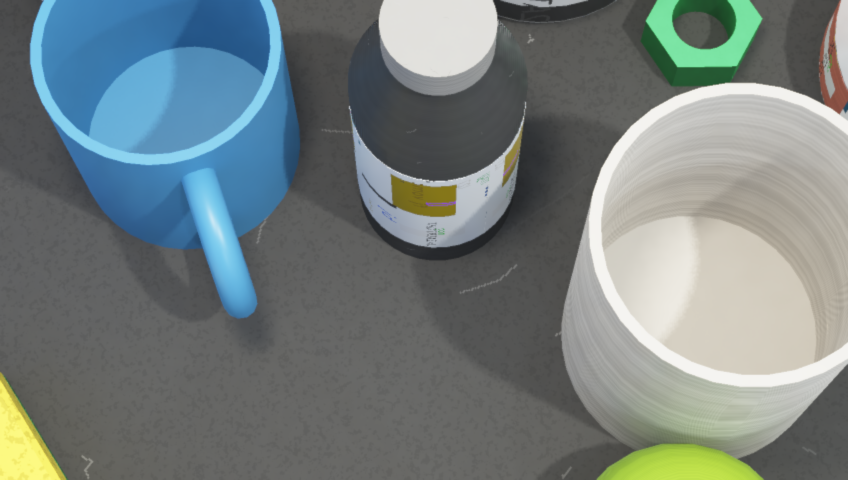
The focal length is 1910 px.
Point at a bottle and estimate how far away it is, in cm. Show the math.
Location: (437, 124)
Edges: (352, 130), (521, 130)
Span in the image = 521 - 352 = 169 px
Physical span ≈ 4.7 cm
Distance from the camera = focal length × physical span / span in the image = 1910 × 4.7 / 169 = 53.1 cm
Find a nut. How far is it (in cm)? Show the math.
Location: (696, 61)
Edges: (642, 43), (750, 43)
Span in the image = 750 - 642 = 108 px
Physical span ≈ 3.5 cm
Distance from the camera = focal length × physical span / span in the image = 1910 × 3.5 / 108 = 61.9 cm
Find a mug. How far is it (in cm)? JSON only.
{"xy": [171, 105], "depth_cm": 61.5}
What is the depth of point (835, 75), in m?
0.595
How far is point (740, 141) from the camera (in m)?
0.536
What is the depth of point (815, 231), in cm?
56.1
